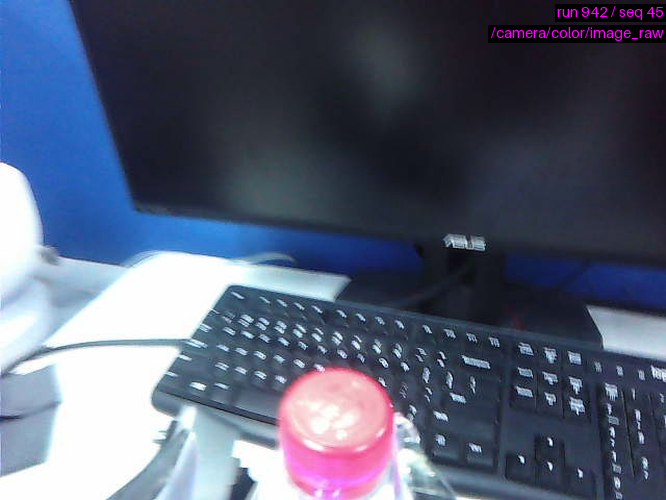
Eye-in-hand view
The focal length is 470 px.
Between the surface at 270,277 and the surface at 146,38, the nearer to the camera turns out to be the surface at 146,38.
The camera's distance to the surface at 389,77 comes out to 31.7 centimetres.
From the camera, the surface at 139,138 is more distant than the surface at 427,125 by 7.0 centimetres.
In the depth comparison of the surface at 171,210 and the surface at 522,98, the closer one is the surface at 522,98.
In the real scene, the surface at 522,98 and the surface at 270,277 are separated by 36.2 centimetres, point to point.
